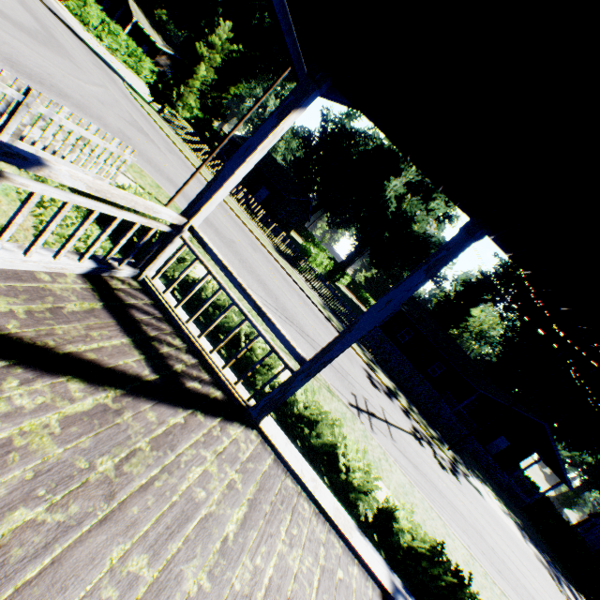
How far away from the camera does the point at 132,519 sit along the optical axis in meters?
2.03

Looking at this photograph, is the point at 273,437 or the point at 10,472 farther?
the point at 273,437

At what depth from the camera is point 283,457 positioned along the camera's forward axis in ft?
12.1

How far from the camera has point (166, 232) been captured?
3.87 meters

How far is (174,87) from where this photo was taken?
25.8 metres

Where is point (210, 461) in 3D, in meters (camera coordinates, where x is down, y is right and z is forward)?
(1.55, -0.86, 2.87)

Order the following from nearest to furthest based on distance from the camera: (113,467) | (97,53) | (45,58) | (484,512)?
(113,467) < (45,58) < (484,512) < (97,53)

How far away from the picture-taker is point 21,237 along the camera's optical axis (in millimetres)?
4383

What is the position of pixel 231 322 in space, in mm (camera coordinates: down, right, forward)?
(465, -1394, 6070)

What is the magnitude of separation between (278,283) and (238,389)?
11.9 m

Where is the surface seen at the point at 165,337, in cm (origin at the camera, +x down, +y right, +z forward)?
(45, -165, 368)

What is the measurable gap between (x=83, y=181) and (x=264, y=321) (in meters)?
2.22

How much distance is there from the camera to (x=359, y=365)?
55.2 ft

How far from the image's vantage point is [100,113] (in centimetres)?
1215

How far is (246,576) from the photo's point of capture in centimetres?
236

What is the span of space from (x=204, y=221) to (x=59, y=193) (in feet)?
35.9

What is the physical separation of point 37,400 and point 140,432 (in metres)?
0.77

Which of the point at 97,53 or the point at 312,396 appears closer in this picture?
the point at 312,396

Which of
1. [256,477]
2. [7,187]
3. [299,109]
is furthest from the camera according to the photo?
[7,187]

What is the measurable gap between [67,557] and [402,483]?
9329 millimetres

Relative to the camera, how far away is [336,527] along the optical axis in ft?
11.6

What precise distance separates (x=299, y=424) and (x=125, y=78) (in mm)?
33016

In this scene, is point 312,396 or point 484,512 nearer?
point 312,396
